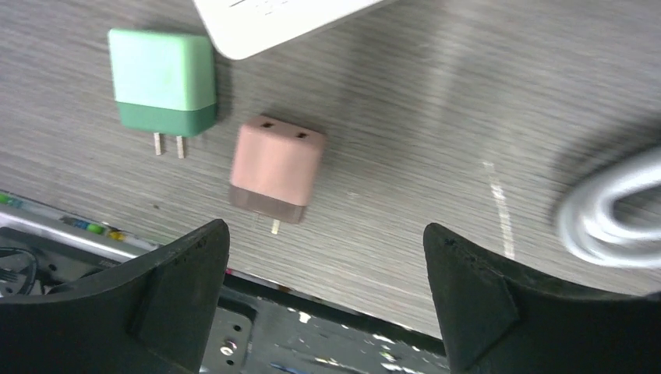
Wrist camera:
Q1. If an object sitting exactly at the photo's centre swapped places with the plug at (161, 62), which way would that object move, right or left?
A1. left

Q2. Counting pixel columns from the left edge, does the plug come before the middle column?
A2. yes

